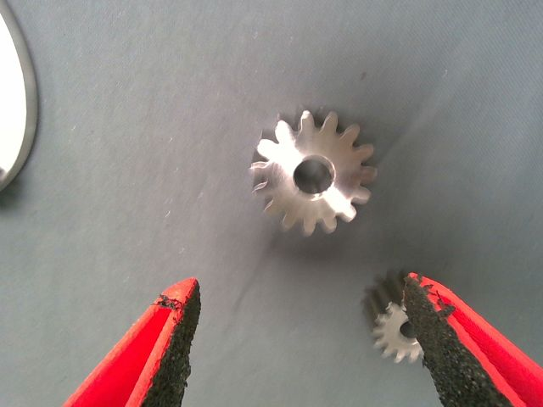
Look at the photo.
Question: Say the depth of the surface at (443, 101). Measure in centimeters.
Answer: Close to 15 cm.

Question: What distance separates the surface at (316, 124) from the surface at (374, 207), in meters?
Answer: Around 0.05 m, point to point.

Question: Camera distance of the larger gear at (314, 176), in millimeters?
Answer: I'd estimate 150 mm.

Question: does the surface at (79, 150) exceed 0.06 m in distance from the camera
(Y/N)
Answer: Y

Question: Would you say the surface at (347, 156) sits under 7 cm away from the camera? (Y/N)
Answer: N

